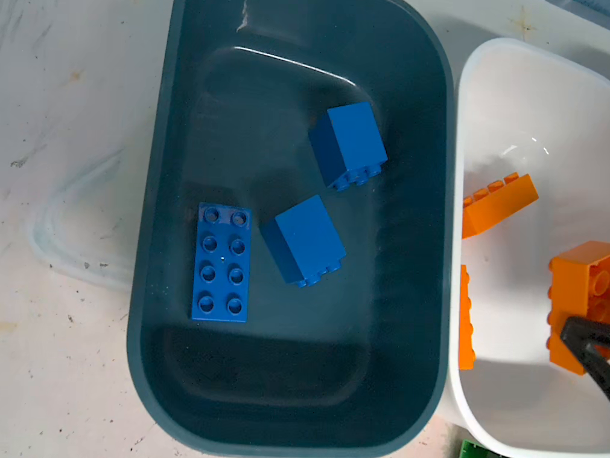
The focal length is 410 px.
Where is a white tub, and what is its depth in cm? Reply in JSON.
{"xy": [549, 121], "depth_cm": 31.5}
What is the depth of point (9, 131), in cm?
23.0
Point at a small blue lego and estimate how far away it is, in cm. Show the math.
Position in the image: (344, 136)
Edges: (315, 156), (380, 135)
Span in the image = √((380 − 315)² + (156 − 135)²) = 68 px
True span ≈ 4.3 cm
Depth = focal length × true span ÷ span in the image = 410 × 4.3 ÷ 68 = 25.9 cm
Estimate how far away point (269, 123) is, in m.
0.27
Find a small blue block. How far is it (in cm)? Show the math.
Position in the image: (219, 303)
Edges: (194, 261), (249, 264)
Span in the image = √((249 − 194)² + (264 − 261)²) = 55 px
True span ≈ 3.1 cm
Depth = focal length × true span ÷ span in the image = 410 × 3.1 ÷ 55 = 23.1 cm
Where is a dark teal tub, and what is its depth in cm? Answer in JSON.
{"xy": [320, 380], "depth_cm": 26.1}
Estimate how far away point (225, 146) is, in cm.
26.2
